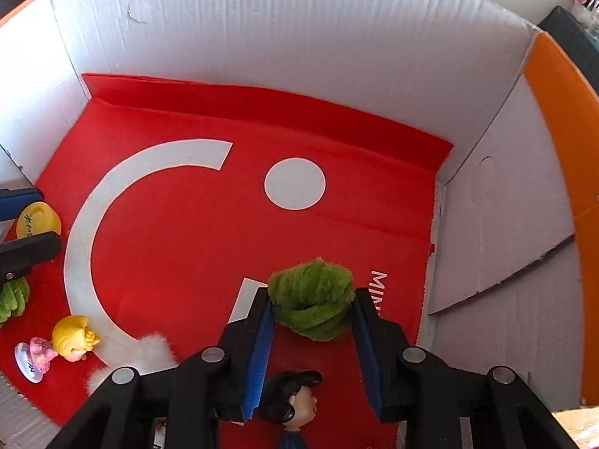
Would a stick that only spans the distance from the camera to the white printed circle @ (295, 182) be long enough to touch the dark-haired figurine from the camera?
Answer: yes
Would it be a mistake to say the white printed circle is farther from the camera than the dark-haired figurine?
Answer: no
